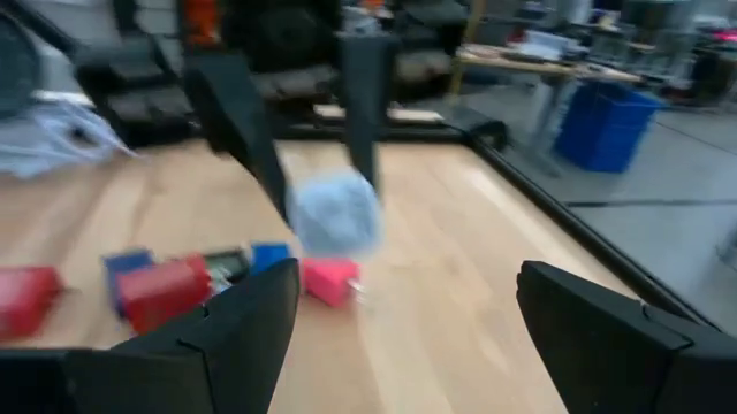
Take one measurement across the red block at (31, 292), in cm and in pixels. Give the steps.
Actual size: about 4.8 cm
Edges: (31, 267), (31, 334)
Apparent size = 334 - 267 = 67 px
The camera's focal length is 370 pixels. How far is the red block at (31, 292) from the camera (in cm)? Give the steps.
Depth = focal length * actual size / apparent size = 370 * 4.8 / 67 = 26.5 cm
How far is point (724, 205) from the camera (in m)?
2.710
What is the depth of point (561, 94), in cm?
272.3
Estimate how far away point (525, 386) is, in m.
0.272
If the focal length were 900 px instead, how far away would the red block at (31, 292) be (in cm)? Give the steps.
Depth = focal length * actual size / apparent size = 900 * 4.8 / 67 = 64.5 cm
